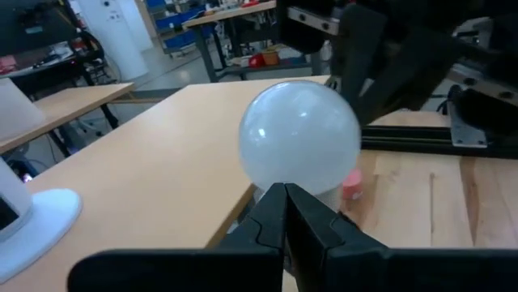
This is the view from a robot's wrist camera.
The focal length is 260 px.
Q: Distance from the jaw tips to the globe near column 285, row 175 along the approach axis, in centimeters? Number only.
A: 1.6
